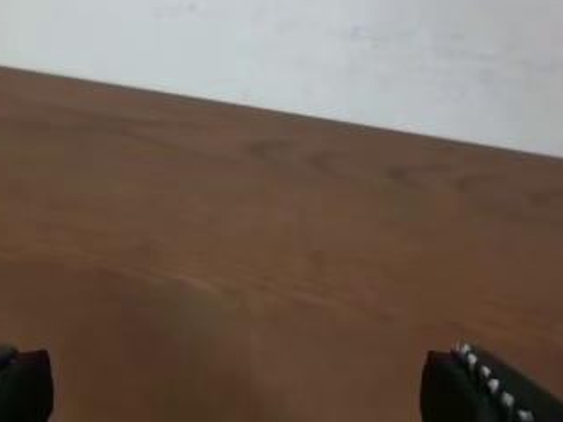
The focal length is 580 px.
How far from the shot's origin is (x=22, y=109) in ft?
2.60

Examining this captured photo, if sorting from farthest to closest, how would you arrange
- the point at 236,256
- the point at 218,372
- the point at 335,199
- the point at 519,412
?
the point at 335,199 → the point at 236,256 → the point at 218,372 → the point at 519,412

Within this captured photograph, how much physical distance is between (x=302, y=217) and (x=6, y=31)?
51.6 cm

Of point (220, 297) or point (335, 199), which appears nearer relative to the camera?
point (220, 297)

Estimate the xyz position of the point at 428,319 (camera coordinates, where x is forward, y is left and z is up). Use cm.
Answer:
(64.7, -15.6, -11.5)

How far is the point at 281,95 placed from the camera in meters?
0.86

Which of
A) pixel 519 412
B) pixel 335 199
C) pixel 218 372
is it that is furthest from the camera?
pixel 335 199

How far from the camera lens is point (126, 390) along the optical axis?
532 mm

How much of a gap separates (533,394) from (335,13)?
0.75 m

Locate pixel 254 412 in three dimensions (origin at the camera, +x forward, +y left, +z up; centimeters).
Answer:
(54.0, 2.6, -18.2)

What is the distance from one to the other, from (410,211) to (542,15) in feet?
1.00

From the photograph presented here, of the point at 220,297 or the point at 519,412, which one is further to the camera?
the point at 220,297

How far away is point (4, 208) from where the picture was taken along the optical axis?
0.66 metres

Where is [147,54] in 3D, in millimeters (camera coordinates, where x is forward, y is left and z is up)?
(824, 197, 229)

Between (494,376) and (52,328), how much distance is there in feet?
1.80

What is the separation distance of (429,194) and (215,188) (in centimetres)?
28.8

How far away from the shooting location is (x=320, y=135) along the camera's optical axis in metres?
0.85

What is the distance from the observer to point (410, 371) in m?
0.59

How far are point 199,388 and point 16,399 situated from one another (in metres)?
0.48

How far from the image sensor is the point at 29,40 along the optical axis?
817 millimetres

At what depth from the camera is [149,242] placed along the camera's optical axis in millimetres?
660

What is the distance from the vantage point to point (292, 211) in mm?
732

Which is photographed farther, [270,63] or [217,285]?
[270,63]
